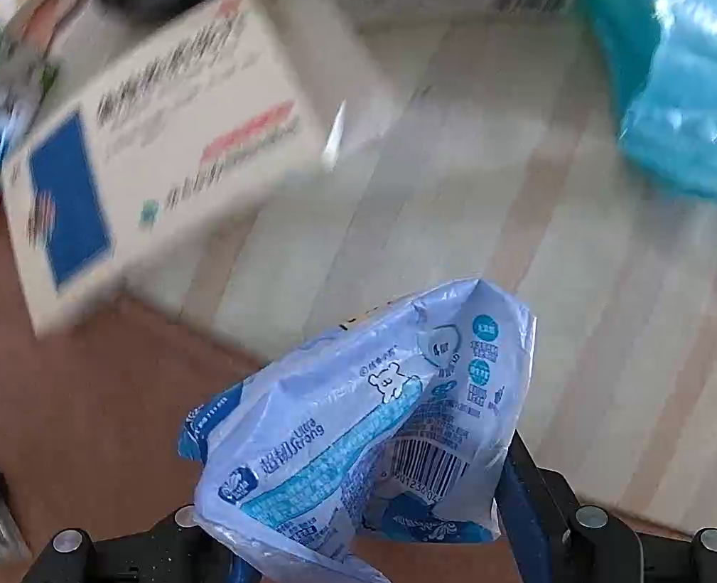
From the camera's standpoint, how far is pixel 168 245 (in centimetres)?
13.0

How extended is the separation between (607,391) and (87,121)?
0.658 feet

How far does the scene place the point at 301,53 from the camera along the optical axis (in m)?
0.13

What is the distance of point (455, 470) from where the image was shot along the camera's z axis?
0.09m

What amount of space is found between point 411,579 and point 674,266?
137mm

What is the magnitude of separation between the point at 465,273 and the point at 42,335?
0.15 metres

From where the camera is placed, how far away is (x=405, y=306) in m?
0.09

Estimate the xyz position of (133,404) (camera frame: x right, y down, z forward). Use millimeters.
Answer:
(-77, 37, 132)

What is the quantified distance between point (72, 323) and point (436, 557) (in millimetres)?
151

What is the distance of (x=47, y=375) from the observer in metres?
0.14

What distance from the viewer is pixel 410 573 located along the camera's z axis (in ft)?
0.41

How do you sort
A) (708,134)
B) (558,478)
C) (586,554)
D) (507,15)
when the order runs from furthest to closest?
(507,15)
(708,134)
(558,478)
(586,554)

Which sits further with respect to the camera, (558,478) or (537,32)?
(537,32)

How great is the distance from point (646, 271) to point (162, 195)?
0.15m

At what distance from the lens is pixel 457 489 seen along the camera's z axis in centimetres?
9.0

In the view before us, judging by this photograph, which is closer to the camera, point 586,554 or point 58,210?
point 586,554

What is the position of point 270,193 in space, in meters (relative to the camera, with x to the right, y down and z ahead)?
(-0.026, -0.029, 0.127)

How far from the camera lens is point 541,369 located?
4.75 inches

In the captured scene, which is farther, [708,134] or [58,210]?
[58,210]

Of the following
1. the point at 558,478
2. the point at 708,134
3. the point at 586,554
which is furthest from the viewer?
the point at 708,134

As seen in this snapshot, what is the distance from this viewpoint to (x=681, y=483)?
11.4 cm

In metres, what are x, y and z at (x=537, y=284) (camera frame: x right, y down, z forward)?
(0.052, -0.003, 0.121)

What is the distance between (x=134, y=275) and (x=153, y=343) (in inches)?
0.92
